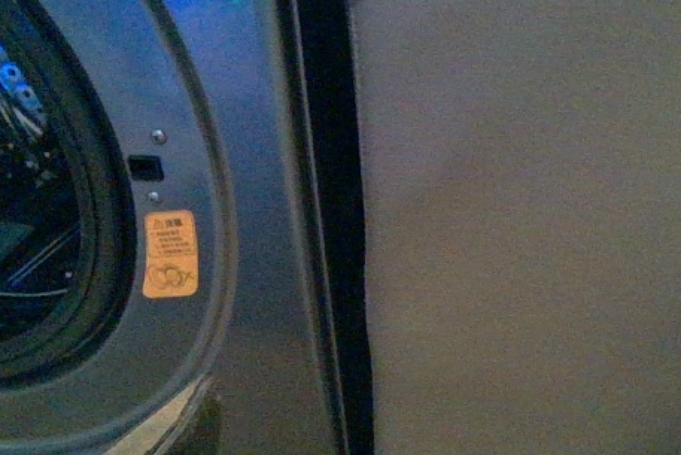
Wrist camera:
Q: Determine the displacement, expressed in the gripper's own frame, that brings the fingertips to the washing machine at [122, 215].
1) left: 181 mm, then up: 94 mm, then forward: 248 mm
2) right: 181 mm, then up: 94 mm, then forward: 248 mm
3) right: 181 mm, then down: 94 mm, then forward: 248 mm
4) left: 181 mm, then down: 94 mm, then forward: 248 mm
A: 4
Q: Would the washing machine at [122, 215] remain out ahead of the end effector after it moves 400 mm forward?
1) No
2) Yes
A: 1
